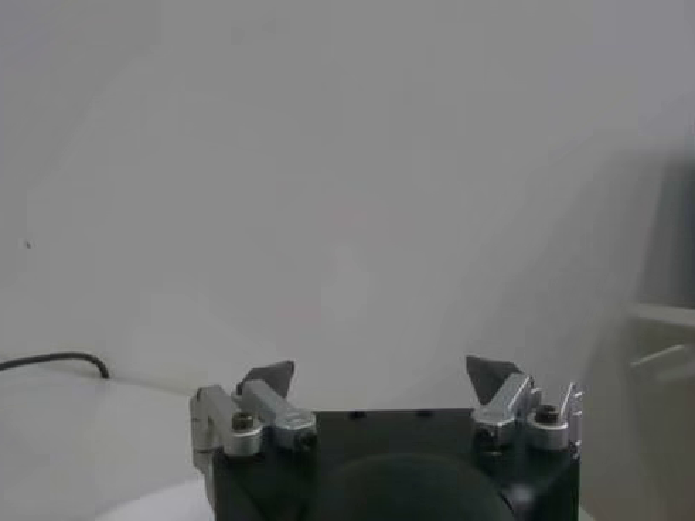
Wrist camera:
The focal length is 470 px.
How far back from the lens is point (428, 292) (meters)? 0.563m.
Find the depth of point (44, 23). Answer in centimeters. 53.2cm.
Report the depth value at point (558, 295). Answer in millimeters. 573mm.
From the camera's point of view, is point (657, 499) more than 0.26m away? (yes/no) Yes.
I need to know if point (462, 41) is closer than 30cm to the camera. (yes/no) No.
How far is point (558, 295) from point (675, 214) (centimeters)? 19.3cm.
